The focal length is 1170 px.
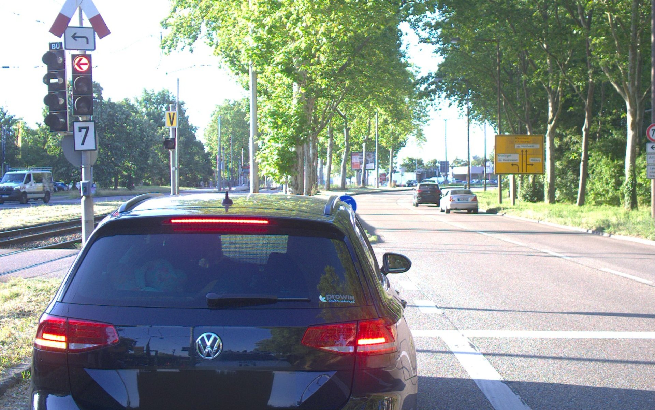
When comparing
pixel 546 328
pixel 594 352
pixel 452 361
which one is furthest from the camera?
pixel 546 328

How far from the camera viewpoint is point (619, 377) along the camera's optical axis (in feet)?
30.9

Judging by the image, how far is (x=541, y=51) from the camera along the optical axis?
75.5 meters

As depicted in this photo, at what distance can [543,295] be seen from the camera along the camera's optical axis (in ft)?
53.0

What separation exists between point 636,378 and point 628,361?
2.92 feet

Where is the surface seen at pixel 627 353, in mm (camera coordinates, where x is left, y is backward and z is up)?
(-2754, -10653, -1383)

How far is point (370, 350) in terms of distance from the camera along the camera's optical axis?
4839 millimetres

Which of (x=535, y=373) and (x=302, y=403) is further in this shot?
(x=535, y=373)

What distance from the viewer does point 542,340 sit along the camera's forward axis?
11520 millimetres

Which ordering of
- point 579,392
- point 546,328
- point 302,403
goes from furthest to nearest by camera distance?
point 546,328 → point 579,392 → point 302,403

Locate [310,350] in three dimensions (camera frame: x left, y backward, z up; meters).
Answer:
(0.06, -4.74, -0.60)

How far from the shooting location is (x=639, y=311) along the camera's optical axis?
14238 mm

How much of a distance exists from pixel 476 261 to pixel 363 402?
18.4 meters

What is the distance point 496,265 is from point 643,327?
370 inches

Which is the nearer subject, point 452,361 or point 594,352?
point 452,361

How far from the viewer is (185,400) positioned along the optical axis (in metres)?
4.80

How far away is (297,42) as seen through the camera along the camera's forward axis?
137 ft

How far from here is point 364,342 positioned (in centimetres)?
489

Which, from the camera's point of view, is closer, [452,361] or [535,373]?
[535,373]

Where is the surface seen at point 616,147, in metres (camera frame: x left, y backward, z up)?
(-18.69, -74.92, 3.41)

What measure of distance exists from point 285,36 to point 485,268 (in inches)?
844

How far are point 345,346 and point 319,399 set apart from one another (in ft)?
0.78

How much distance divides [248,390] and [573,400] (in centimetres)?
427
